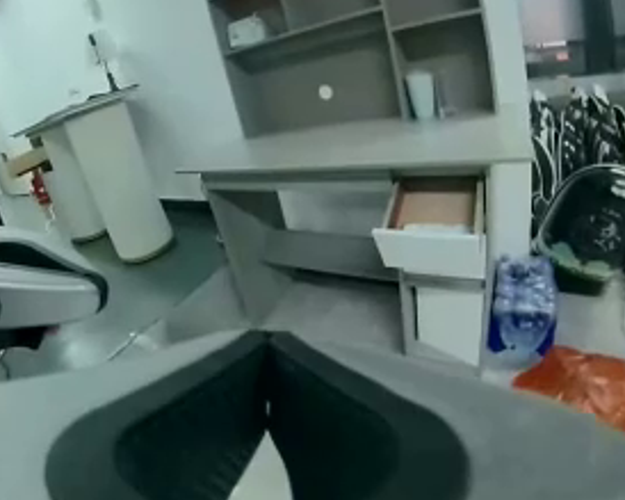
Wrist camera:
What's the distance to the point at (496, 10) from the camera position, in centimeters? approximately 76.2 cm
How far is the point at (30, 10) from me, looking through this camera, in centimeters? approximately 164.5 cm
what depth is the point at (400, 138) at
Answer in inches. approximately 33.2 in
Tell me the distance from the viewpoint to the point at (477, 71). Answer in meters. approximately 0.886 m
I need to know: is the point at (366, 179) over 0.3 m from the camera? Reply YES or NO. YES
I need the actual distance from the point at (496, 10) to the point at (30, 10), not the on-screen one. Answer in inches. approximately 118.1 in
